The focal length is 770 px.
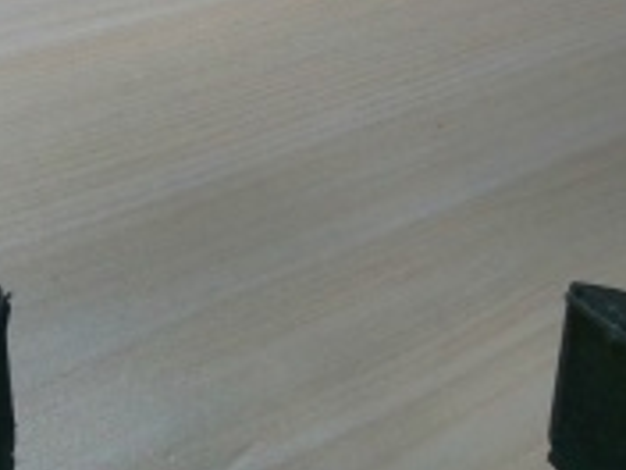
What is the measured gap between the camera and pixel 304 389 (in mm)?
155

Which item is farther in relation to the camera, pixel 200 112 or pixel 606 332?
pixel 200 112

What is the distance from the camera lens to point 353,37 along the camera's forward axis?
22.1cm

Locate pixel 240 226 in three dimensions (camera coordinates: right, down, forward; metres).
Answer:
(-0.017, -0.002, 0.173)

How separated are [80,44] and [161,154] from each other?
0.04 metres

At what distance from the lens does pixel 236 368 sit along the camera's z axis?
153mm

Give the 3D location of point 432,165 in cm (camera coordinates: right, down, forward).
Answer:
(2.9, -1.7, 20.1)

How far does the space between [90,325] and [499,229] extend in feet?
0.34

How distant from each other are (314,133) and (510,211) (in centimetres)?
5.3

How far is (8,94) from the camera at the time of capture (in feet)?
0.57

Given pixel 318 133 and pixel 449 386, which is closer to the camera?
pixel 449 386

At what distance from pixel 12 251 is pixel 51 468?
4.6cm

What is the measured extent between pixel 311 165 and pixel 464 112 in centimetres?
5.2

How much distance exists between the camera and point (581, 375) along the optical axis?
0.289 ft

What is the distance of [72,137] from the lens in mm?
173

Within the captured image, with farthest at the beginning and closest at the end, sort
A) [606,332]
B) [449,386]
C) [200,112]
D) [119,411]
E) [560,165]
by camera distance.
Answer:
[560,165] → [200,112] → [449,386] → [119,411] → [606,332]

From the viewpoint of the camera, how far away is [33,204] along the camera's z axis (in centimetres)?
16.0

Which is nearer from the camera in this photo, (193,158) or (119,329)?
(119,329)

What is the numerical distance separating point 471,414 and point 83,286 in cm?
8.4

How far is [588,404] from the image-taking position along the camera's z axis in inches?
3.44

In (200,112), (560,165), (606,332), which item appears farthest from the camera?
(560,165)

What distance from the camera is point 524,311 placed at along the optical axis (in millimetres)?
183

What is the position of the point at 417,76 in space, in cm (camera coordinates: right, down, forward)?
(2.8, -4.3, 21.9)
